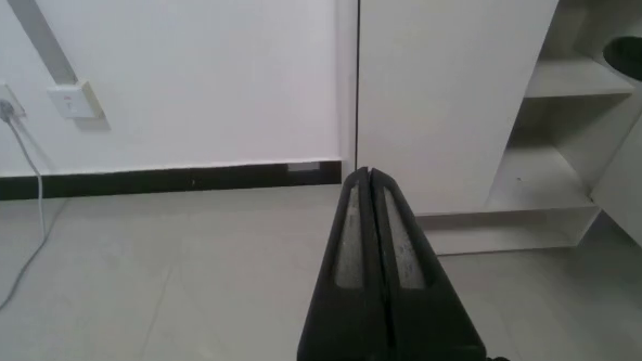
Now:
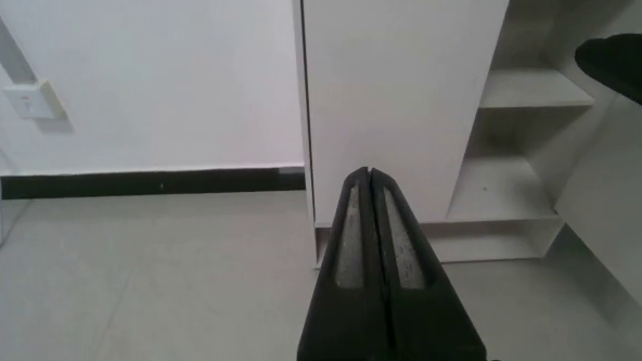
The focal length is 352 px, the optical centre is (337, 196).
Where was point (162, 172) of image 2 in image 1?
[195, 169]
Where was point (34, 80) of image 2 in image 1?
[75, 81]
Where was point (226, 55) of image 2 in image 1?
[261, 52]
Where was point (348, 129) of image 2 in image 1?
[394, 121]
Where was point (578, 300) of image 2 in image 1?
[613, 288]
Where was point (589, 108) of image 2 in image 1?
[628, 96]
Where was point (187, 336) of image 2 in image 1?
[232, 328]
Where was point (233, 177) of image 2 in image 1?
[265, 172]
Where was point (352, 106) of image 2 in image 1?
[400, 98]
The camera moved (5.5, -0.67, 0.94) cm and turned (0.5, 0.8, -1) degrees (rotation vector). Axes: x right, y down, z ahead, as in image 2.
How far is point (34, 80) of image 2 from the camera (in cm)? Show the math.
In image 1: (75, 81)
Lens distortion: small
Without the rotation = (75, 81) rotated by (-0.5, -0.8, 1) degrees = (70, 79)
Parallax in x = 70 - 34 = 36 px
Pixels from centre = 70 - 337 = -267 px
Depth = (focal length · move right - pixels from centre · move ahead) / parallax = (352 · 5.5 - (-267) · 0.94) / 36 = (1936 - (-250.98)) / 36 = 2186.98 / 36 = 60.7 cm
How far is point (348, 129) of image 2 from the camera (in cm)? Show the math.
In image 1: (394, 121)
Lens distortion: small
Without the rotation = (394, 121) rotated by (-0.5, -0.8, 1) degrees = (390, 125)
Parallax in x = 390 - 348 = 42 px
Pixels from centre = 390 - 337 = 53 px
Depth = (focal length · move right - pixels from centre · move ahead) / parallax = (352 · 5.5 - 53 · 0.94) / 42 = (1936 - 49.82) / 42 = 1886.18 / 42 = 44.9 cm
